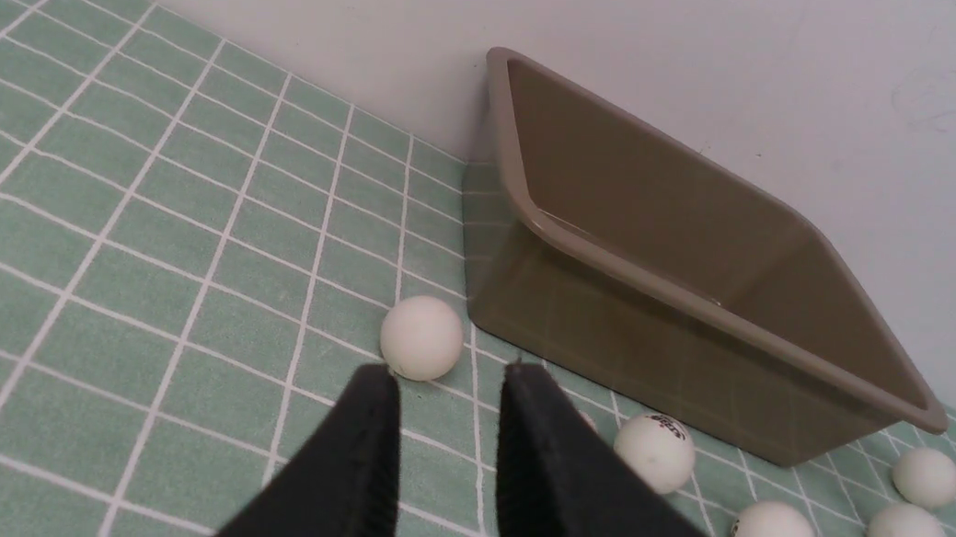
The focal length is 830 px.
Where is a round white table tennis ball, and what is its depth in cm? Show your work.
Pixel: (422, 325)
Opposite edges: (421, 296), (421, 381)
Apparent span = 381 - 296 = 85 px
Real span ~ 3.9 cm
Depth = focal length * real span / apparent span = 830 * 3.9 / 85 = 38.1 cm
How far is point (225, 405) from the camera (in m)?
0.331
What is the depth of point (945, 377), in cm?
73.9
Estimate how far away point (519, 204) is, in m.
0.398
